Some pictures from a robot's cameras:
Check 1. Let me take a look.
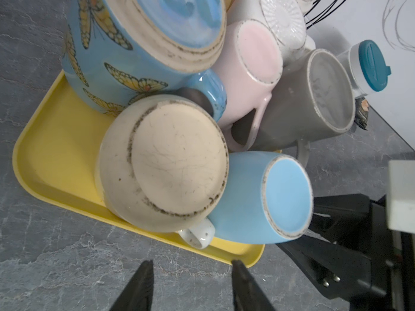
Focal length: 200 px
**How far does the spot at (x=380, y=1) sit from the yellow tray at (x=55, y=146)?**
Approx. 0.543 metres

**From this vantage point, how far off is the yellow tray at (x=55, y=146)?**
Approx. 0.159 metres

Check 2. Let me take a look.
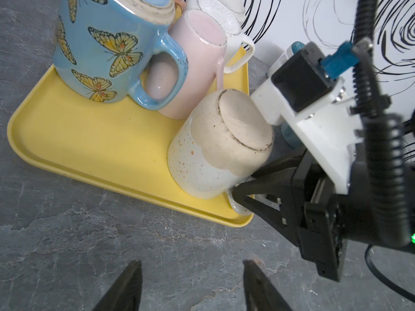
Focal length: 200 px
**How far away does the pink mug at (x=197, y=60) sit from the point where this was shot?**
Approx. 0.207 metres

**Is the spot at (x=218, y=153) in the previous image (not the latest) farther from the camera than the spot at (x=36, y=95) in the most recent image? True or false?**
False

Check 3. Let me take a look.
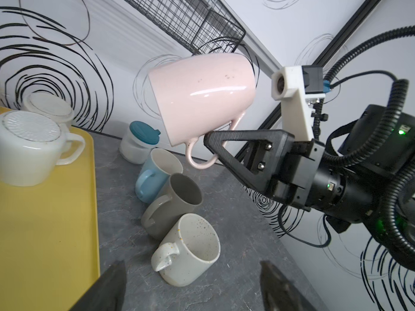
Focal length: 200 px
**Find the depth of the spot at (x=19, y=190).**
Approx. 0.296 metres

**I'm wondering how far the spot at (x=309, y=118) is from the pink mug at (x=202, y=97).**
Approx. 0.122 metres

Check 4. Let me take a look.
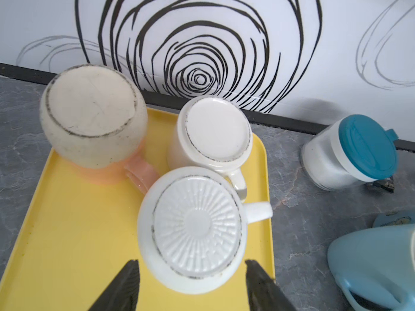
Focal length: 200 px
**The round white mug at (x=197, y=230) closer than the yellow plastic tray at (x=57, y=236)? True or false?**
True

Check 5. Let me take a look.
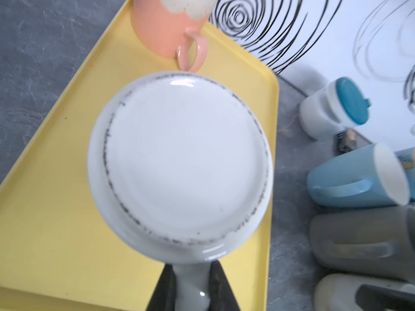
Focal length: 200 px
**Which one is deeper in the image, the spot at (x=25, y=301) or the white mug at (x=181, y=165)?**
The spot at (x=25, y=301)

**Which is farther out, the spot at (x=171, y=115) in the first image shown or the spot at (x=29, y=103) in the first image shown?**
The spot at (x=29, y=103) in the first image shown

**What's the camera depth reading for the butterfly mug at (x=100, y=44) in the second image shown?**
Approx. 0.156 metres

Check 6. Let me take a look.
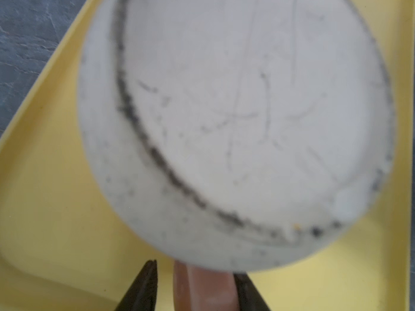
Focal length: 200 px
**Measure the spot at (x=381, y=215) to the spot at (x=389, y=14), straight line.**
Approx. 0.207 metres

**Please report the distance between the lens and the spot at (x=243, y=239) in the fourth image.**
Approx. 0.164 metres

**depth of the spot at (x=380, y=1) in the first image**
Approx. 0.376 metres

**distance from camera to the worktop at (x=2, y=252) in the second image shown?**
Approx. 0.133 metres

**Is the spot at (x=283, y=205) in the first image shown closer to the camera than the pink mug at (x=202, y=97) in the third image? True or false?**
True

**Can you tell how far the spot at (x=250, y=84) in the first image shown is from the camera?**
Approx. 0.158 metres

